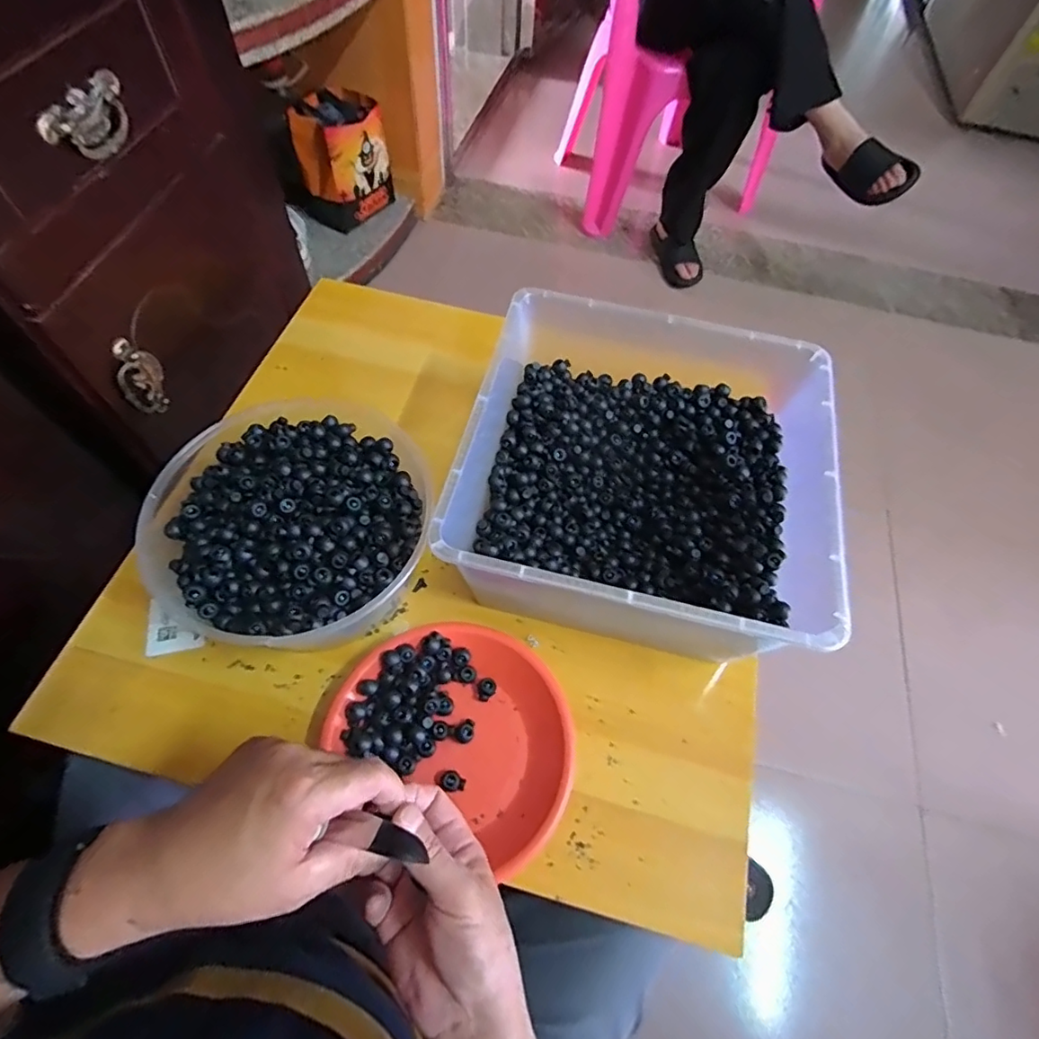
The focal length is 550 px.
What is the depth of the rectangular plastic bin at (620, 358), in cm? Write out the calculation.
Edge pixels: (430, 528), (843, 526)
Real span ≈ 37.8 cm
Span in pixels = √((843 − 430)² + (528 − 526)²) = 413 px
Distance = focal length × real span ÷ span in pixels = 550 × 37.8 ÷ 413 = 50.3 cm
